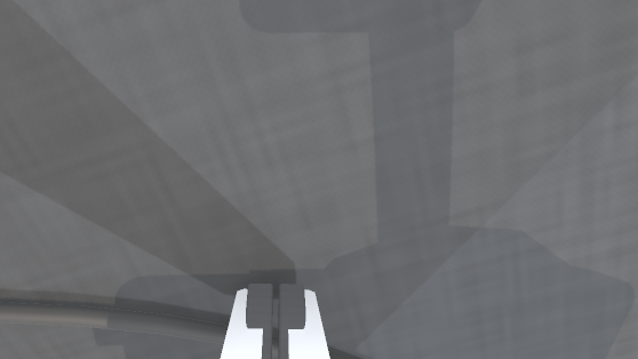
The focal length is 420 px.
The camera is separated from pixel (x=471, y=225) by 10.3 centimetres.
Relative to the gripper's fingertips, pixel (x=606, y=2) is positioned 6.4 centimetres to the right, 6.8 centimetres up and 1.0 centimetres forward.
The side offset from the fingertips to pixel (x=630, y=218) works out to 8.7 centimetres to the right.
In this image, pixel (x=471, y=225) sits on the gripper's right.
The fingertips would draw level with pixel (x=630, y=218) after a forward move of 0.9 centimetres.
